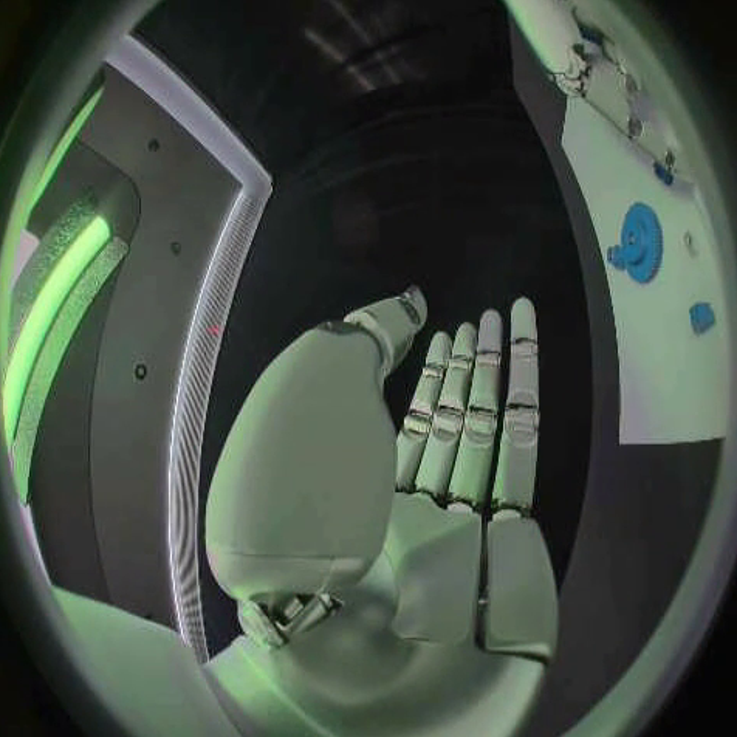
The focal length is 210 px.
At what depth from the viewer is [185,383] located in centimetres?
87.4

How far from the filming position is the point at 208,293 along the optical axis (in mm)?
983

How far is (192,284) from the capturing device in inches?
37.01

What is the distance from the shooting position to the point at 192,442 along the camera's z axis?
0.858 meters

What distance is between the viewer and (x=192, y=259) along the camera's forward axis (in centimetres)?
93.7

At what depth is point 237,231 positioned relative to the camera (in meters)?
1.095

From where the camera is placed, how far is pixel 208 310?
3.213ft

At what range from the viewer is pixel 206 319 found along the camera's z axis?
3.184 feet

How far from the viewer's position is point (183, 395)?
0.862 metres
